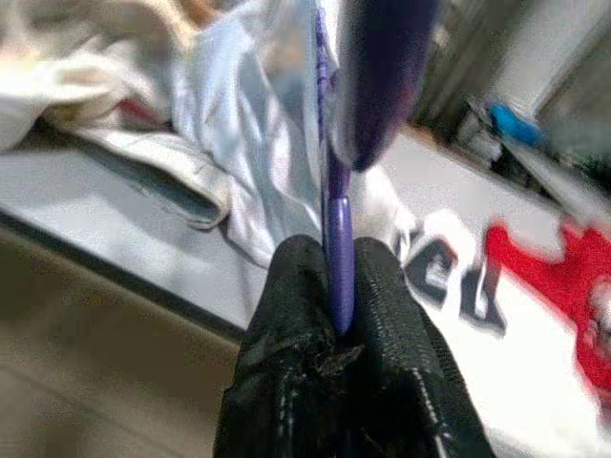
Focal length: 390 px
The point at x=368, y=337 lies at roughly 6.1 cm from the camera.
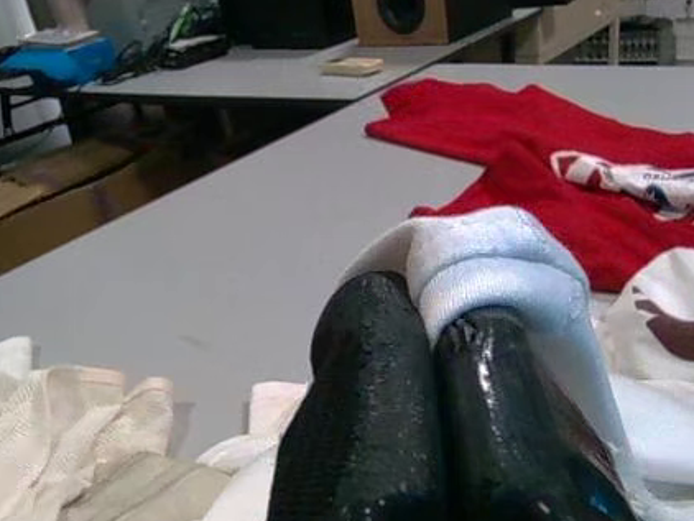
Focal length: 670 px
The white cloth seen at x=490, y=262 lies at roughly 8.3 cm from the camera.
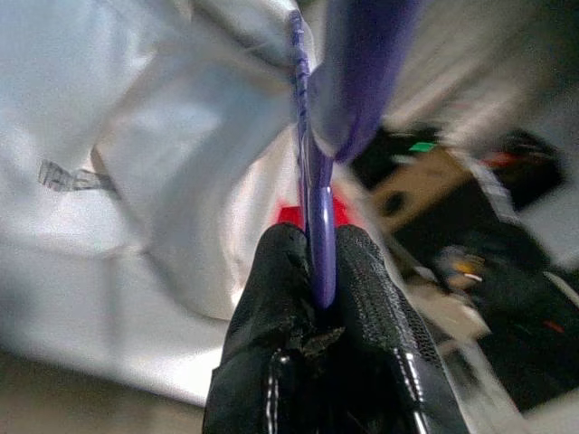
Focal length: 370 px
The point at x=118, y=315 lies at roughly 20.6 cm from the camera.
